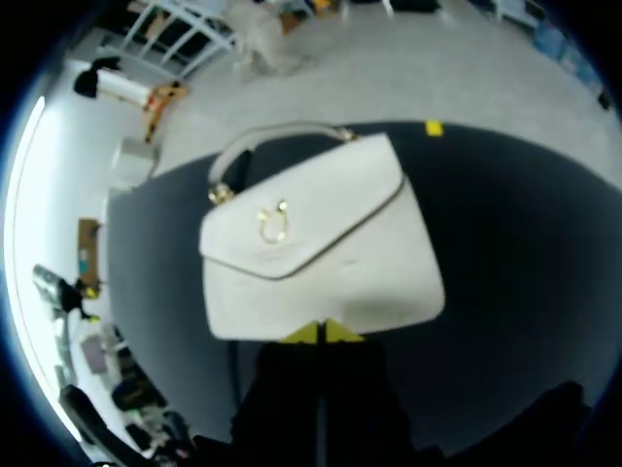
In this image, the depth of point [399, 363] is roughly 16 centimetres.
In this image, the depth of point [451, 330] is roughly 14 centimetres.
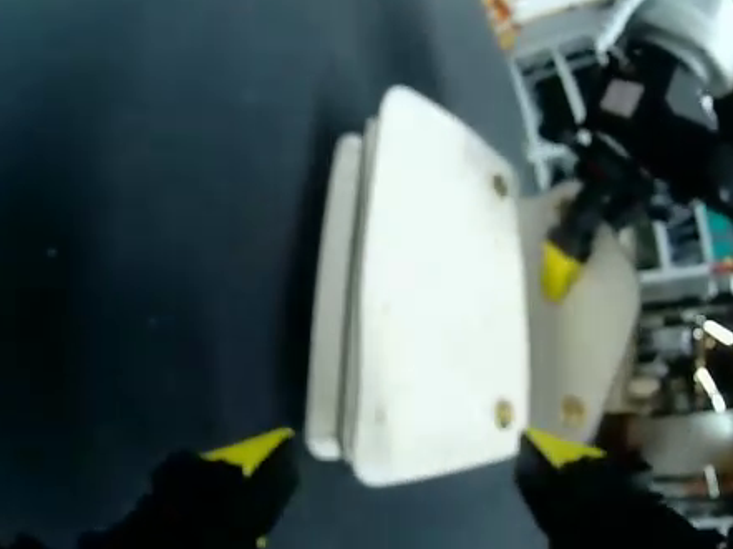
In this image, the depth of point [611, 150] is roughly 16 centimetres.
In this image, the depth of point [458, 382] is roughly 16 centimetres.
